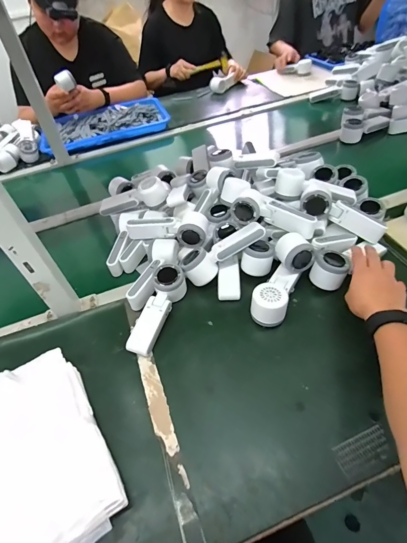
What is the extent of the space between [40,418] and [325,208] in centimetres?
58.7

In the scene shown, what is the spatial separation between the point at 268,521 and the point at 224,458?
0.08m

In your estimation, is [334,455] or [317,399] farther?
[317,399]

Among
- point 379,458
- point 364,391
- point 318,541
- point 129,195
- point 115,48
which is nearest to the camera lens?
point 379,458

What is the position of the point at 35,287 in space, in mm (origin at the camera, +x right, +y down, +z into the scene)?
(-279, 26, 516)

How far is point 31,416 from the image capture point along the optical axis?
1.452 ft

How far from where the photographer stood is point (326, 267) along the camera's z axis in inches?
21.41

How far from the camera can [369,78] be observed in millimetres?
1092

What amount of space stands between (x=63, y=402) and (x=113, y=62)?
1480 mm

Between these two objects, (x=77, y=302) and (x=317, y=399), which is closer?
(x=317, y=399)

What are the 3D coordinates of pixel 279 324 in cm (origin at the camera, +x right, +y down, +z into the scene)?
(12.7, 8.8, 52.0)

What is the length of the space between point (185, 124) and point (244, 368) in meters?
0.99

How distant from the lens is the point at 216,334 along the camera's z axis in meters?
0.53

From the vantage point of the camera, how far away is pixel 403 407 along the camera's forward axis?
31.2 cm

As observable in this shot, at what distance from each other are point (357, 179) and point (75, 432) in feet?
2.34

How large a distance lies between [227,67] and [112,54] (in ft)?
1.68

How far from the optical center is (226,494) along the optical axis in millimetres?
381

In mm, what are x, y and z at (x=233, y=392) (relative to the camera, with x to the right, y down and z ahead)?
(45, 182, 463)

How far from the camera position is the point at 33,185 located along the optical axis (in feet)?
3.60

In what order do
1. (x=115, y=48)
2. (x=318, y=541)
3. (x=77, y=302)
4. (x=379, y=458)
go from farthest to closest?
(x=115, y=48)
(x=318, y=541)
(x=77, y=302)
(x=379, y=458)

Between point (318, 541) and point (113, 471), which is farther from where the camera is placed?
point (318, 541)

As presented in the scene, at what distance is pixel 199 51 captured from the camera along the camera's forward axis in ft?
5.16

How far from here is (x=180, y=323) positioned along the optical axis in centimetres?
55.7
